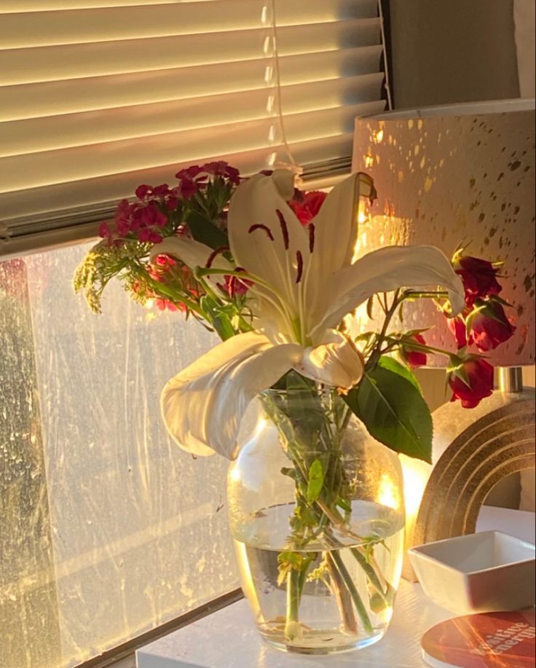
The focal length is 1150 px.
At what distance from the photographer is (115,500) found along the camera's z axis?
4.15 ft

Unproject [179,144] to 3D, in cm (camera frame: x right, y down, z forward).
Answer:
(-9, -20, 122)

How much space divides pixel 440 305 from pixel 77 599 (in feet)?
1.65

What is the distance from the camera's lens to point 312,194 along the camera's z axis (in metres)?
1.07

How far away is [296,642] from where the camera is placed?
1.05 metres

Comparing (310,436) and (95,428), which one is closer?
(310,436)

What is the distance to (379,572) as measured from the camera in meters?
1.05

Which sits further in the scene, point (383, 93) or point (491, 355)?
point (383, 93)

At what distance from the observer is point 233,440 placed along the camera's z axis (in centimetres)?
90

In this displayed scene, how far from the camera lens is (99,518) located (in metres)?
1.25

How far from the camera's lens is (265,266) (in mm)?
995

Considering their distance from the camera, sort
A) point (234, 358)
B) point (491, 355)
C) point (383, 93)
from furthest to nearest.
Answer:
1. point (383, 93)
2. point (491, 355)
3. point (234, 358)

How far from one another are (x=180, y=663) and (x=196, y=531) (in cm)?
30

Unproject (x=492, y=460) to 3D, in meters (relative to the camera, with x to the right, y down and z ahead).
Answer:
(0.24, 0.13, 1.23)

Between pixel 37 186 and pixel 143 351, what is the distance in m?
0.28

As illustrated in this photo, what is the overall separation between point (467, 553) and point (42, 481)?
447mm

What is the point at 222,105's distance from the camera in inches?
50.1

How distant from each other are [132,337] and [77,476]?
0.55 ft

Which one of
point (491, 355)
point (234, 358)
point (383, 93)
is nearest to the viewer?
point (234, 358)

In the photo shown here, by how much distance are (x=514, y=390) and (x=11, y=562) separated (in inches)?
22.2

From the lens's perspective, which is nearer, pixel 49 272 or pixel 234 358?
pixel 234 358

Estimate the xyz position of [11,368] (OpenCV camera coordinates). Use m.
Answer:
(-0.26, 0.03, 1.15)

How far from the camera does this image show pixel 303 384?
1.00 m
